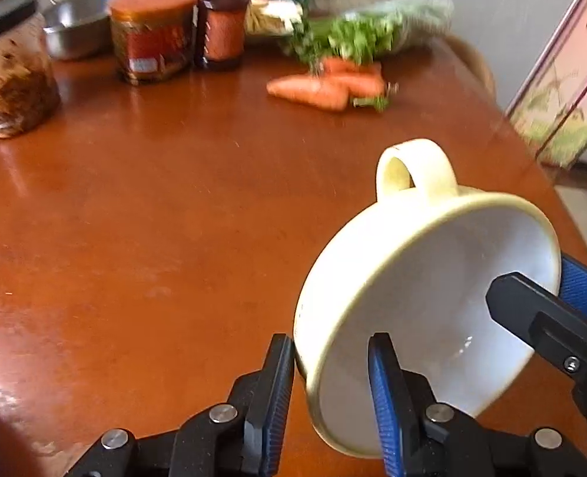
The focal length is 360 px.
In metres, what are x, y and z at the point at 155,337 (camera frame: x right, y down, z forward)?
(-0.090, 0.062, 0.216)

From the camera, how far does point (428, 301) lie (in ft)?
0.474

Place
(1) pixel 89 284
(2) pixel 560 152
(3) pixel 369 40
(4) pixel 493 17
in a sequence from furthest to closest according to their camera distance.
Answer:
(2) pixel 560 152 → (4) pixel 493 17 → (3) pixel 369 40 → (1) pixel 89 284

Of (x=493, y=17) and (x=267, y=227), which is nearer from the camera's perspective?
(x=267, y=227)

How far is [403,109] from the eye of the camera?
0.421 metres

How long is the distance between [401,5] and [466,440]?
2.162ft

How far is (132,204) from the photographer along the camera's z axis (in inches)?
10.68

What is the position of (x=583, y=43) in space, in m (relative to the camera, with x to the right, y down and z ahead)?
(1.313, -0.947, 1.095)

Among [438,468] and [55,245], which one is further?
[55,245]

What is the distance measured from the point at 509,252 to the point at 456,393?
7.2 cm

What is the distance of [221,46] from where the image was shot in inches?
14.55

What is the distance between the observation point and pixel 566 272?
0.121 metres

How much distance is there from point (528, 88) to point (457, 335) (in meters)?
1.760

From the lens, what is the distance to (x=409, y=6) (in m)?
0.517

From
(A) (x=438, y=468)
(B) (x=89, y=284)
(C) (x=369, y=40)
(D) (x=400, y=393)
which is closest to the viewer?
(A) (x=438, y=468)

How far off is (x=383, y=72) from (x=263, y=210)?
0.324 m

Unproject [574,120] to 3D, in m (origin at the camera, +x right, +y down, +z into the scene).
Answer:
(1.575, -0.703, 1.523)

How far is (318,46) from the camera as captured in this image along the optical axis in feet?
1.364

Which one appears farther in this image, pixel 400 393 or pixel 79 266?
pixel 79 266

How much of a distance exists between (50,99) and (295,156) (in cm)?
28.6

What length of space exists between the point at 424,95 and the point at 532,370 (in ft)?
1.261

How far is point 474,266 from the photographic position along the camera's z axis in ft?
0.457

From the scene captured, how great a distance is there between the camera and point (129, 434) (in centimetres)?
7.0
